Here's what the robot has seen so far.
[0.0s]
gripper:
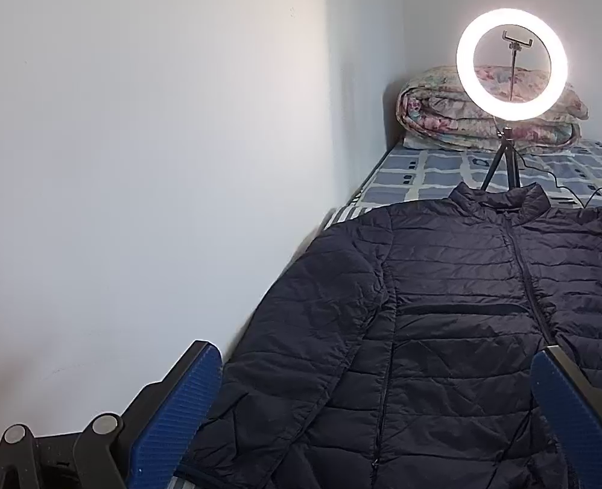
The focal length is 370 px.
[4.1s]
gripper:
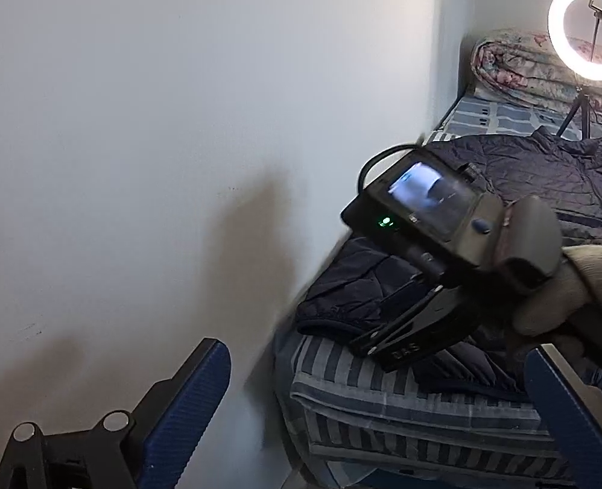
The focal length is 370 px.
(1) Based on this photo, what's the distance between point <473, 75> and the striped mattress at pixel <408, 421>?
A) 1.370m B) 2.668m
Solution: A
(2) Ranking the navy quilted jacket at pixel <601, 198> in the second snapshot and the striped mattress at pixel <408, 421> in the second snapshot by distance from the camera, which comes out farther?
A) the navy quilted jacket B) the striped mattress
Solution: A
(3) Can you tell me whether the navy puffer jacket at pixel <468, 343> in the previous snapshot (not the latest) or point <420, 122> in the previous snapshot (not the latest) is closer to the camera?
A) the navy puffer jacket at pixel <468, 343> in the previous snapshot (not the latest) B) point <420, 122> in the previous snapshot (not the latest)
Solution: A
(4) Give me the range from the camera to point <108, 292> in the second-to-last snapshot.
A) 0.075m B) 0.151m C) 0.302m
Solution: C
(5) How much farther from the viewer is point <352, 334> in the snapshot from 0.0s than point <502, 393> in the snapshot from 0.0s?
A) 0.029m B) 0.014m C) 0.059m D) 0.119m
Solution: D
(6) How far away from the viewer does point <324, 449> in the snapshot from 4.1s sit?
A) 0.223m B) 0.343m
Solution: B
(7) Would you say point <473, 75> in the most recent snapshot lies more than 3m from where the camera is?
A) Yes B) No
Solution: B
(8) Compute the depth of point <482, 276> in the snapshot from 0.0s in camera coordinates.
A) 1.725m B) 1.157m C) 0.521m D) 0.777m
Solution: C
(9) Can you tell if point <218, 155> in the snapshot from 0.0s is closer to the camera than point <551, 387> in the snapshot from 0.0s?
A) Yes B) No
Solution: B
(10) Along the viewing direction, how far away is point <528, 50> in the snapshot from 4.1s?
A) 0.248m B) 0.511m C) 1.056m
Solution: C
